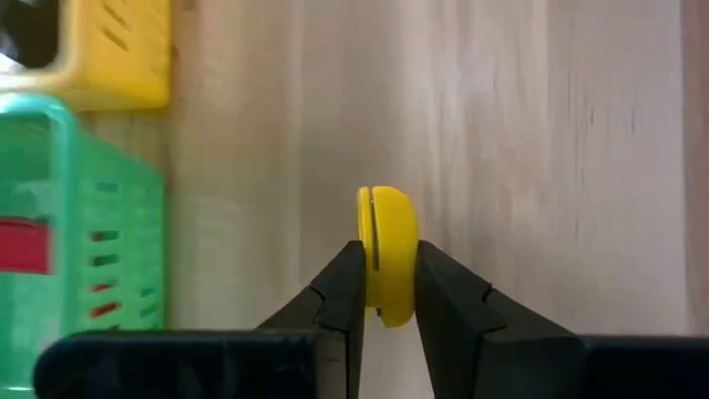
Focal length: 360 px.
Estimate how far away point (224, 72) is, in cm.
14.4
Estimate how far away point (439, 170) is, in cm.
13.3
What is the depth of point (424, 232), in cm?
13.2
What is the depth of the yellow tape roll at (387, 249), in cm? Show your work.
Actual span ≈ 4.0 cm
Opposite edges: (386, 186), (391, 326)
Apparent span = √((391 − 386)² + (326 − 186)²) = 140 px
Distance from the camera = focal length × actual span / apparent span = 360 × 4.0 / 140 = 10.3 cm
